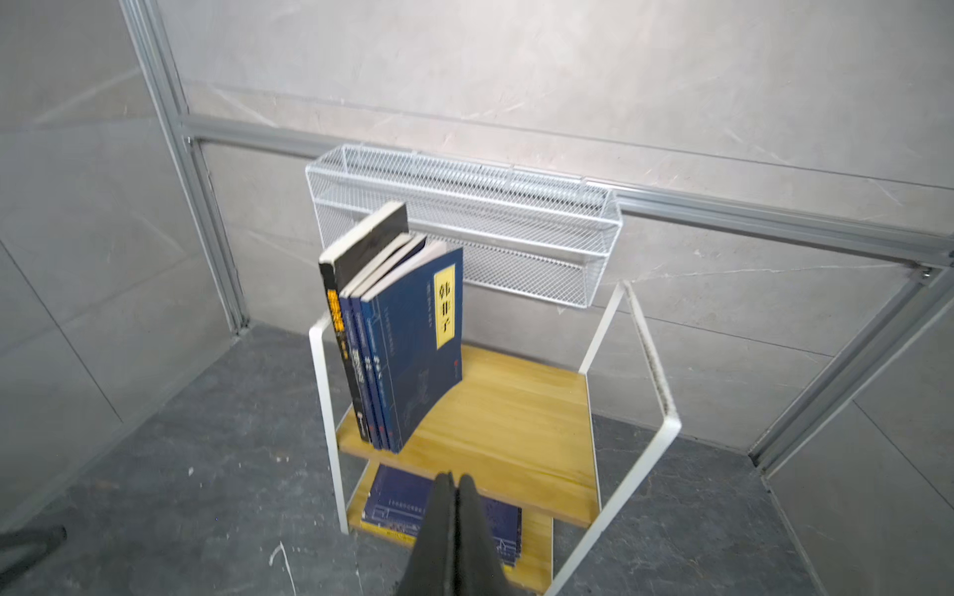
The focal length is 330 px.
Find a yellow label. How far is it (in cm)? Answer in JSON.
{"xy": [445, 290], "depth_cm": 35.6}
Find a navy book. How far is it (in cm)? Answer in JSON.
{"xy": [412, 307], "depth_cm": 31.7}
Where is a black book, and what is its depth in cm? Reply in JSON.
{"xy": [349, 253], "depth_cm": 28.4}
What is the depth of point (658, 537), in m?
0.529
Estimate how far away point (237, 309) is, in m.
0.813
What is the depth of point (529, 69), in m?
0.456
